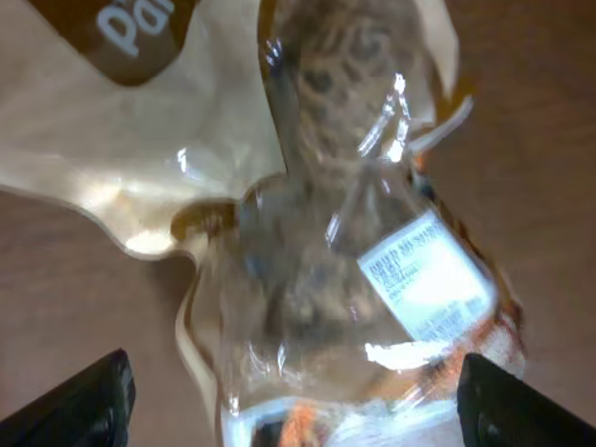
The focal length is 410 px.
need distance the spot at pixel <22, 234> to the spot at pixel <582, 296>
(Unit: centimeters)
=> 23.7 centimeters
please estimate depth for the spot at pixel <123, 139>
(Unit: centimeters)
=> 13.8 centimeters
How far away from the viewer does the spot at pixel <19, 365> sit, in centimeters?
=> 14.8 centimeters
How far is the spot at pixel <22, 234> from where the picture was taken, in centimeters?
=> 13.9 centimeters
What's the extra depth of the spot at pixel <582, 296> beyond the spot at pixel <429, 171>, in centimeters?
=> 2.9 centimeters
I want to know how far the spot at pixel <495, 210> is from the camera. (Unit: centimeters)
=> 17.3 centimeters
Quick check: how far is the spot at pixel <499, 166> from the spot at pixel <19, 365>, in centimeters?
=> 20.1 centimeters
Checking: how far is the spot at pixel <499, 166> from my camera right now, in centimeters?
=> 16.9 centimeters
